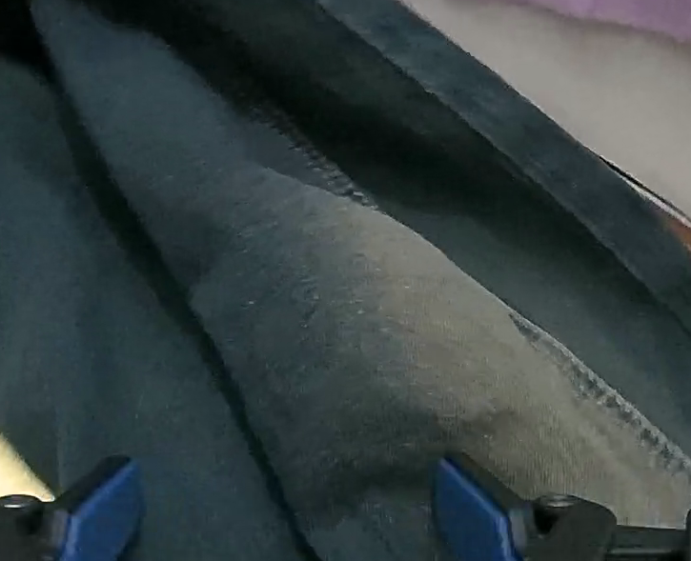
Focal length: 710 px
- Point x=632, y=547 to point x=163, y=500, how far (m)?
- The straight-line distance between point x=632, y=547 and point x=163, y=500 is 0.092 meters.
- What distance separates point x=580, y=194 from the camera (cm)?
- Measured from the camera, point x=580, y=194 is 18.9 centimeters away.
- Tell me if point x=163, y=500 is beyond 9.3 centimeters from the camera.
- Yep
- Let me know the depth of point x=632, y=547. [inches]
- From the viewpoint of this photo, point x=632, y=547 is 3.4 inches away.
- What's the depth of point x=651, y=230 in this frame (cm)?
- The distance between the lens and point x=651, y=230 is 19.0 centimeters.
